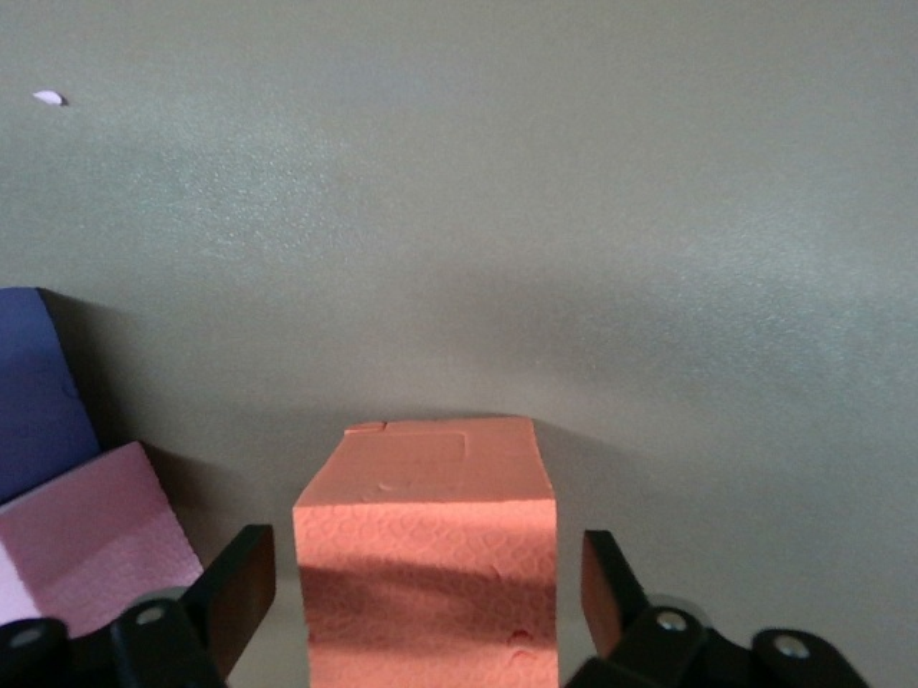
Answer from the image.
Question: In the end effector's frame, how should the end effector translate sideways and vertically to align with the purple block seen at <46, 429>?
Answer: 11.7 centimetres left / 3.8 centimetres up.

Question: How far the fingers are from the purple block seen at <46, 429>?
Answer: 12.3 centimetres.

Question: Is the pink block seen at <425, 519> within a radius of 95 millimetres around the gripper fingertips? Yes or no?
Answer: Yes.

